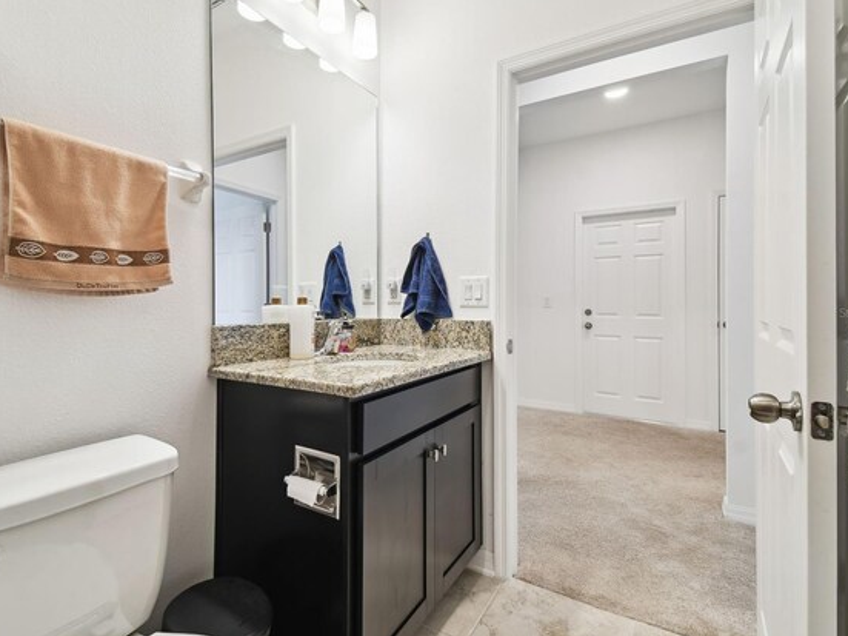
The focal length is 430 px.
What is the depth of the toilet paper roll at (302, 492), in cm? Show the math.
Opposite edges: (284, 479), (326, 490)
Physical size ≈ 10.9 cm
Apparent size = √((326 − 284)² + (490 − 479)²) = 43 px
Depth = focal length × physical size / apparent size = 430 × 10.9 / 43 = 109.0 cm
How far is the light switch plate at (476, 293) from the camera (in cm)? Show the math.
Opposite edges: (474, 275), (474, 308)
Physical size ≈ 13.4 cm
Apparent size = 308 − 275 = 33 px
Depth = focal length × physical size / apparent size = 430 × 13.4 / 33 = 174.6 cm
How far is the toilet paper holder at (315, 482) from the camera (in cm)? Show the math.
Opposite edges: (295, 446), (338, 519)
Physical size ≈ 21.6 cm
Apparent size = √((338 − 295)² + (519 − 446)²) = 85 px
Depth = focal length × physical size / apparent size = 430 × 21.6 / 85 = 109.3 cm
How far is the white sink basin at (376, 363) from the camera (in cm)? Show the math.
Opposite edges: (331, 363), (409, 363)
Physical size ≈ 28.9 cm
Apparent size = 409 − 331 = 78 px
Depth = focal length × physical size / apparent size = 430 × 28.9 / 78 = 159.3 cm
